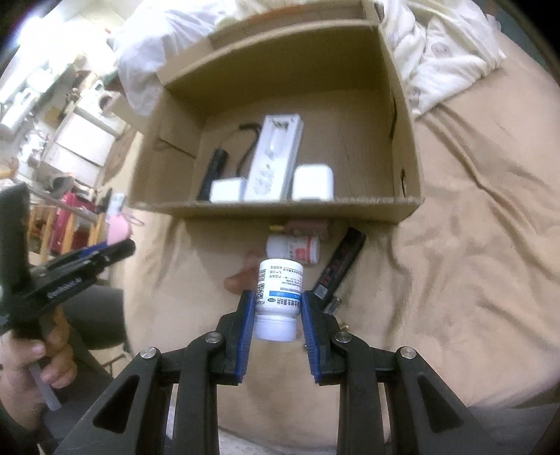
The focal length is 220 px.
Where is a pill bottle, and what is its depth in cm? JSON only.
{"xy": [280, 277], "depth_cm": 11.9}
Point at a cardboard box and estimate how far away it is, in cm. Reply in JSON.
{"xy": [319, 62], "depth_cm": 17.4}
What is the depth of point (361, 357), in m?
0.064
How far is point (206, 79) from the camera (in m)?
0.208
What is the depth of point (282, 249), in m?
0.200
